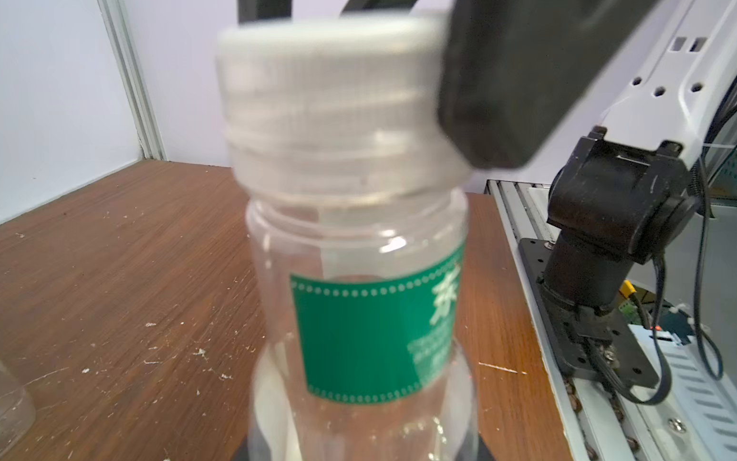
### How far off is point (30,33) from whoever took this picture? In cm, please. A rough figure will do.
about 46 cm

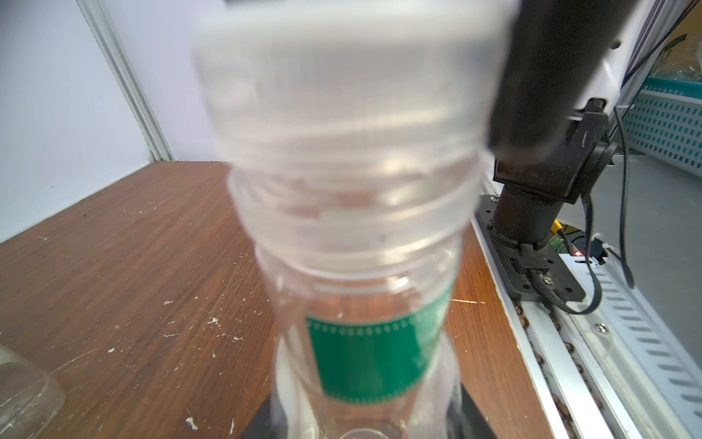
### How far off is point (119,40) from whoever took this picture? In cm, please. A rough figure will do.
about 51 cm

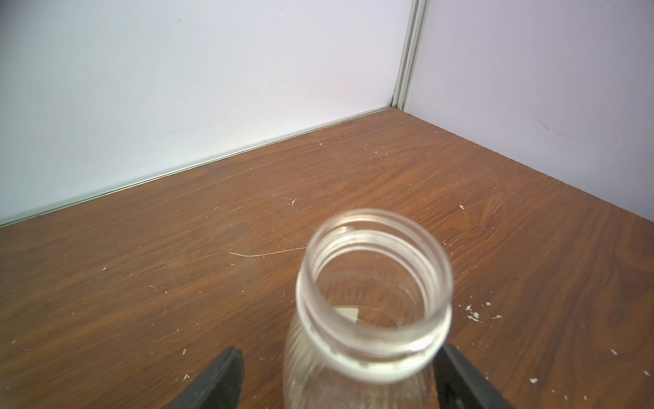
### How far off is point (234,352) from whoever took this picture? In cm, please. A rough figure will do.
about 9 cm

